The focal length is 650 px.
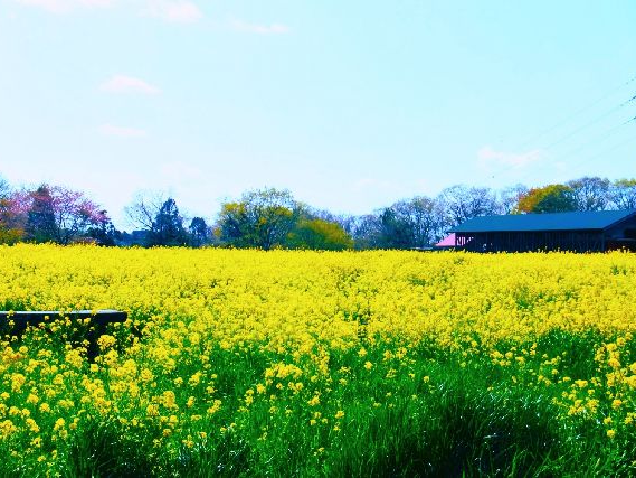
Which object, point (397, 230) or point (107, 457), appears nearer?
point (107, 457)

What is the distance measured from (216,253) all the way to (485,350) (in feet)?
62.6

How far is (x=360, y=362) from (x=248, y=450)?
395cm

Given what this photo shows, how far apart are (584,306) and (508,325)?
9.54 ft

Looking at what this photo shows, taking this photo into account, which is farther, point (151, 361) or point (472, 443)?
point (151, 361)

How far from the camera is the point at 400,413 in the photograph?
5228mm

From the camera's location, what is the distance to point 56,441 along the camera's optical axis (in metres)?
5.22

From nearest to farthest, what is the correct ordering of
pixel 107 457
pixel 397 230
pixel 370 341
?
1. pixel 107 457
2. pixel 370 341
3. pixel 397 230

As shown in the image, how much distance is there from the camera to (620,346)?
10.1 meters

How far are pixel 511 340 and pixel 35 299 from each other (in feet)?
31.5

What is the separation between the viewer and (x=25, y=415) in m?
5.93

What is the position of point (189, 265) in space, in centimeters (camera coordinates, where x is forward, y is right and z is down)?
(2013, -401, 84)

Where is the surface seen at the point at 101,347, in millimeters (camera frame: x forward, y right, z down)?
(9117, -3072, 1536)

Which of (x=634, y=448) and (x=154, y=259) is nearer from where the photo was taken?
(x=634, y=448)

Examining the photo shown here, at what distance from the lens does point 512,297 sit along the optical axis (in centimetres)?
1593

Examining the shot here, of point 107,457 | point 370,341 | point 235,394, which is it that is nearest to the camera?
point 107,457

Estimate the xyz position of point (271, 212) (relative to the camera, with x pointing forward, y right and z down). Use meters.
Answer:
(72.54, -5.27, -3.00)

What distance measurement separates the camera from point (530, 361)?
9527 millimetres

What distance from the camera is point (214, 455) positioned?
4.88m

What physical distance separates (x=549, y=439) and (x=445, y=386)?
3.22 feet

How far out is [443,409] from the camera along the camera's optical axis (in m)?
5.20

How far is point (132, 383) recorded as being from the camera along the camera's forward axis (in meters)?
6.81

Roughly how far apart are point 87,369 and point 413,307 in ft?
21.3
